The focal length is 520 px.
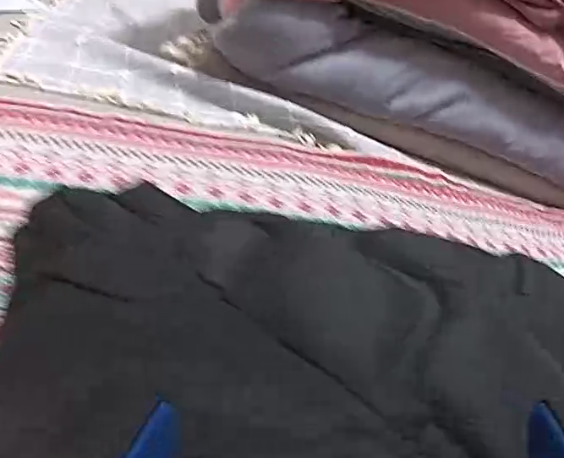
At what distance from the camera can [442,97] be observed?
2.093 feet

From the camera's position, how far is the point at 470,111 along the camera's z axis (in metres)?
0.647

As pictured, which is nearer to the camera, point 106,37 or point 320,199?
point 320,199

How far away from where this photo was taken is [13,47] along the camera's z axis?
0.567m

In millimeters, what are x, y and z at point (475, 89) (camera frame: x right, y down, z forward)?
(253, -193, 648)

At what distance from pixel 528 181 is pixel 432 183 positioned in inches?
8.24

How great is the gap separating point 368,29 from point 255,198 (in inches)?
11.72

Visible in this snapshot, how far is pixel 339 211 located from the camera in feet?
1.594

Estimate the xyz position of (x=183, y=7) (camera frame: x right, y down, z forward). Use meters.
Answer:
(-0.223, -0.480, 1.044)

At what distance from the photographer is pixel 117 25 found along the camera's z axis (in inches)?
30.20

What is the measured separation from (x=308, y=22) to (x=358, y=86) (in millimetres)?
102

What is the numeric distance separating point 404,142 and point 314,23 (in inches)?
7.94

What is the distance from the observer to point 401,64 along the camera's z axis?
2.046ft

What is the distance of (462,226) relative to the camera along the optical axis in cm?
55.3

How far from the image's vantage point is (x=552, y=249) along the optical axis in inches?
23.05
